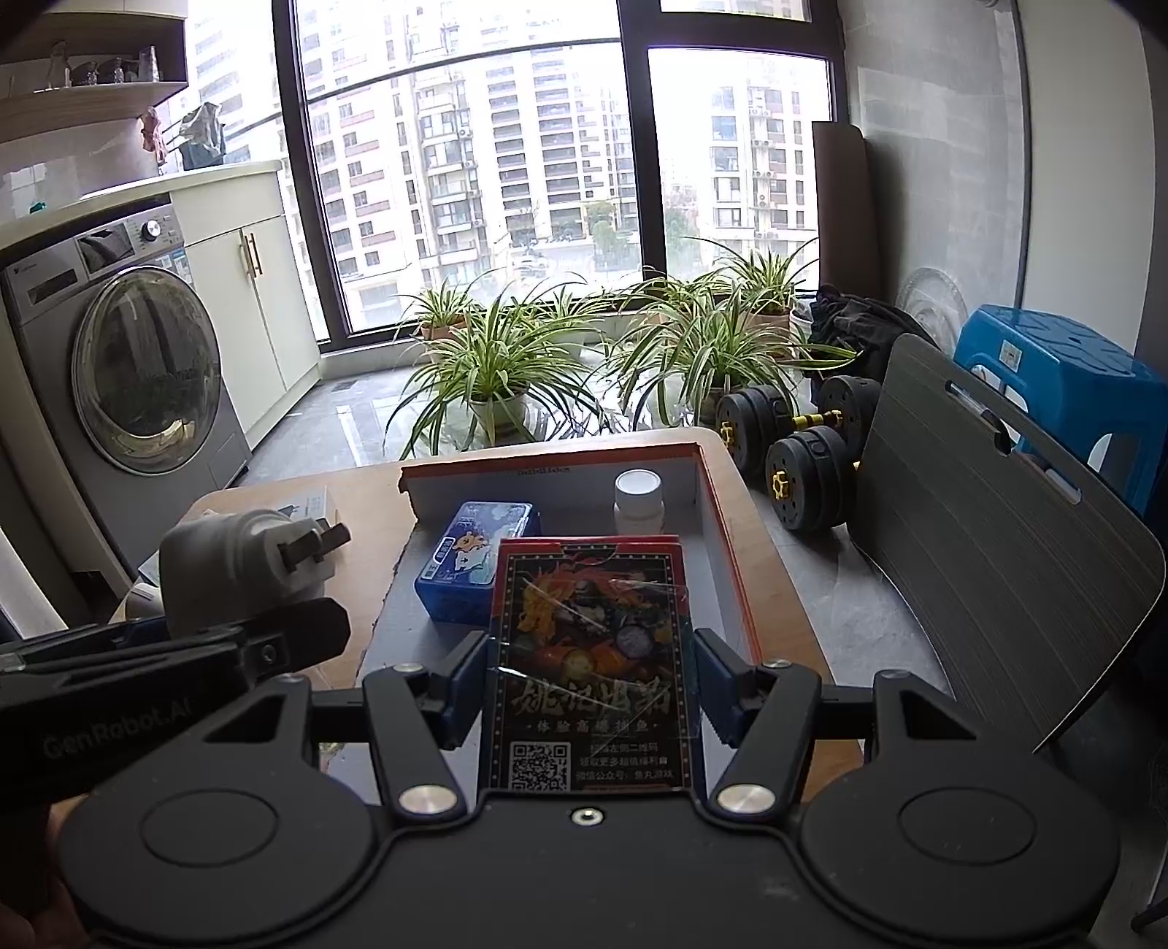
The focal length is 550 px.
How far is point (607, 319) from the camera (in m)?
1.724
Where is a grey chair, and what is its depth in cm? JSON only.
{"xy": [1008, 525], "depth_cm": 51.2}
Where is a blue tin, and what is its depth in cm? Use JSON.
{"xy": [475, 563], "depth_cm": 32.5}
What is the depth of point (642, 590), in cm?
14.4
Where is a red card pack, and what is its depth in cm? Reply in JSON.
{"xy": [592, 621], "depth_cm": 13.8}
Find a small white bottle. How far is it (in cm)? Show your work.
Location: (637, 500)
Edges: (615, 502), (663, 502)
Size in the image = 663 − 615 = 48 px
Actual size ≈ 2.9 cm
Distance = focal length × actual size / size in the image = 550 × 2.9 / 48 = 33.2 cm
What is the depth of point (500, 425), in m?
1.271
